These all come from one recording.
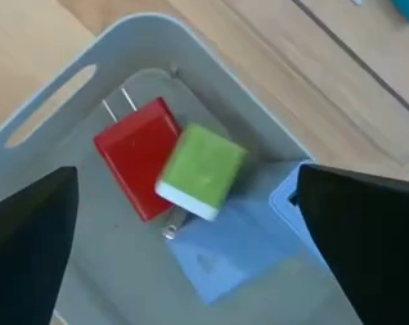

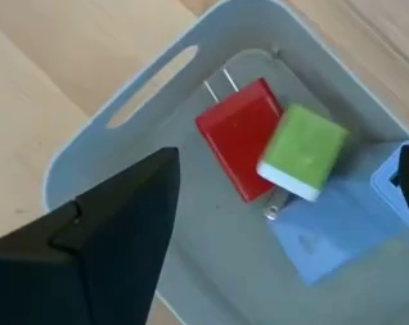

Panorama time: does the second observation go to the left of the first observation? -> yes
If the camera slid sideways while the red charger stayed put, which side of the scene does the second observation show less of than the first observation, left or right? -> right
